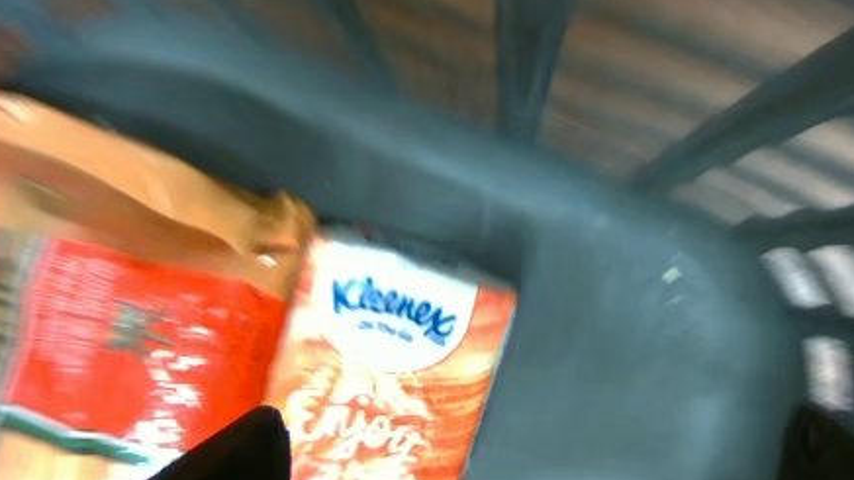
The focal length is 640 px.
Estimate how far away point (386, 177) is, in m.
0.18
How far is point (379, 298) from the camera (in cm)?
16.2
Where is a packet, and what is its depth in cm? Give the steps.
Position in the image: (396, 330)
Endpoints: (273, 372), (472, 433)
Span in pixels = sqrt((472 - 273)^2 + (433 - 372)^2) = 208 px
Real span: about 5.3 cm
Depth = focal length * real span / span in pixels = 640 * 5.3 / 208 = 16.3 cm
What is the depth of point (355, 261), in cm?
16.2
